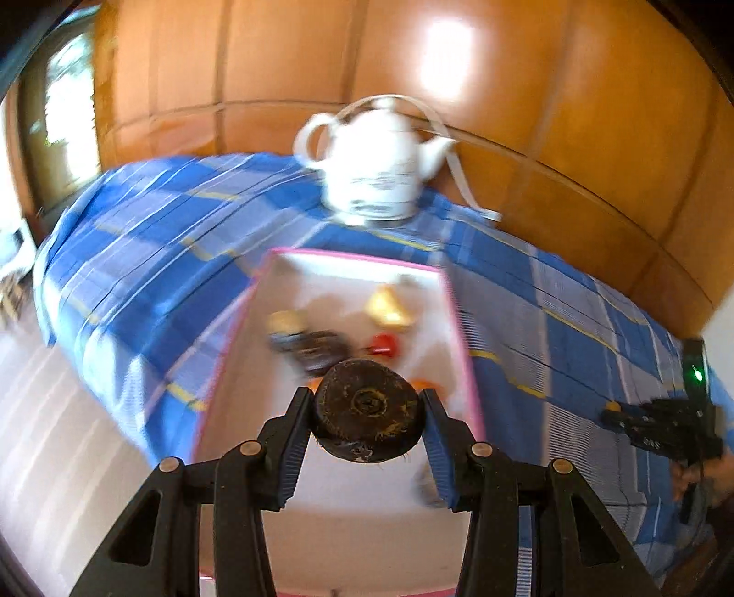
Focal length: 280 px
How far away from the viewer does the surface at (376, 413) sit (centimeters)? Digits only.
10.0
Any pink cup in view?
no
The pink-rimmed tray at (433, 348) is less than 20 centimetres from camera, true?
no
